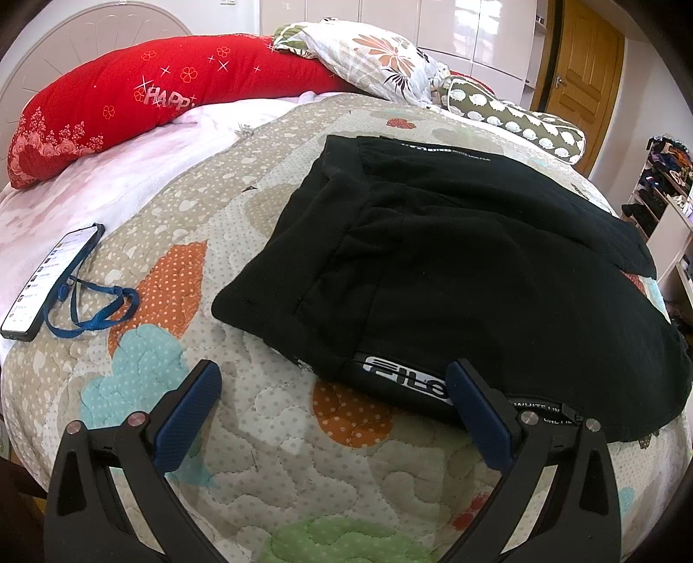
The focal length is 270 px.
Input: Does this frame include the patchwork quilted bedspread? Reply YES or NO.
Output: YES
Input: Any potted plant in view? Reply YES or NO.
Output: NO
